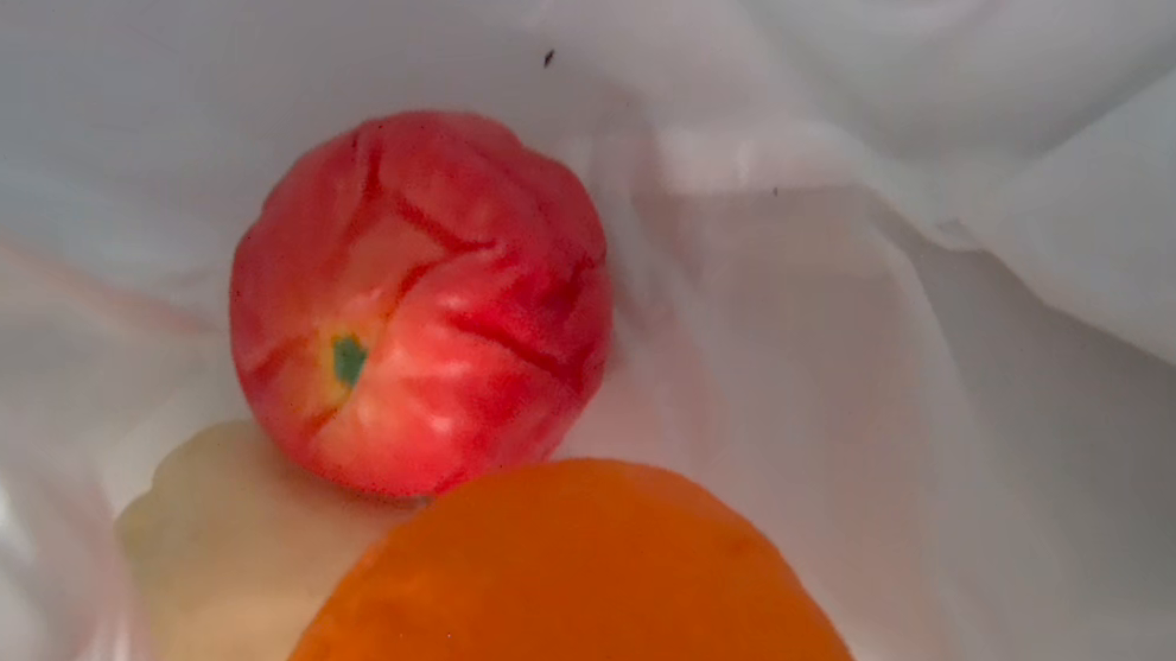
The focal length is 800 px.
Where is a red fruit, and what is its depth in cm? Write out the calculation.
Pixel: (420, 302)
Edge pixels: (231, 327), (608, 279)
Size in pixels = √((608 - 231)² + (327 - 279)²) = 380 px
True size ≈ 6.7 cm
Distance = focal length × true size / size in pixels = 800 × 6.7 / 380 = 14.1 cm
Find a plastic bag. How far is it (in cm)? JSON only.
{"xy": [1117, 202], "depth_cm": 14.6}
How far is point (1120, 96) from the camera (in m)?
0.144
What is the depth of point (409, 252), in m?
0.129
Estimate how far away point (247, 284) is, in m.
0.141
